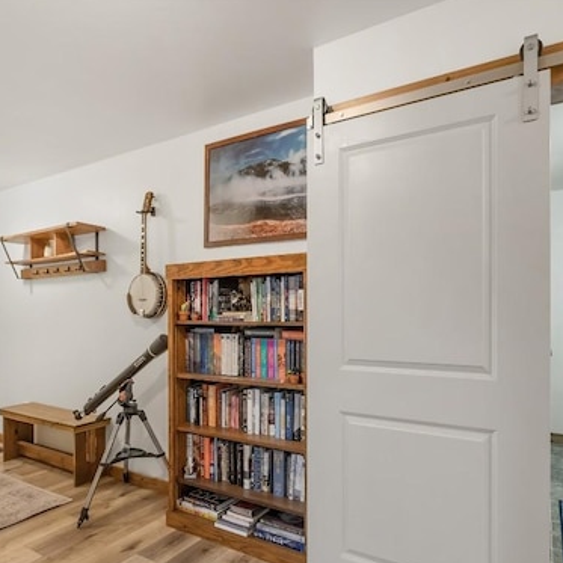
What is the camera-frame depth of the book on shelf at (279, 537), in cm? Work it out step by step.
Edges: (255, 525), (304, 541)
True size across the line of sight ≈ 25.8 cm
Size in the image = √((304 - 255)² + (541 - 525)²) = 52 px
Focal length ≈ 410 px
Distance from the camera = focal length × true size / size in the image = 410 × 25.8 / 52 = 203.4 cm
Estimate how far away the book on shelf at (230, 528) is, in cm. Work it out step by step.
Edges: (214, 521), (251, 533)
True size across the line of sight ≈ 20.3 cm
Size in the image = √((251 - 214)² + (533 - 521)²) = 39 px
Distance from the camera = focal length × true size / size in the image = 410 × 20.3 / 39 = 213.4 cm
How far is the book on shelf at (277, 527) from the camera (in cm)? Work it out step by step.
Edges: (256, 523), (304, 534)
True size across the line of sight ≈ 25.2 cm
Size in the image = √((304 - 256)² + (534 - 523)²) = 49 px
Distance from the camera = focal length × true size / size in the image = 410 × 25.2 / 49 = 210.9 cm
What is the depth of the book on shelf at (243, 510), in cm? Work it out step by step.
Edges: (229, 505), (264, 513)
True size across the line of sight ≈ 19.5 cm
Size in the image = √((264 - 229)² + (513 - 505)²) = 36 px
Distance from the camera = focal length × true size / size in the image = 410 × 19.5 / 36 = 222.1 cm
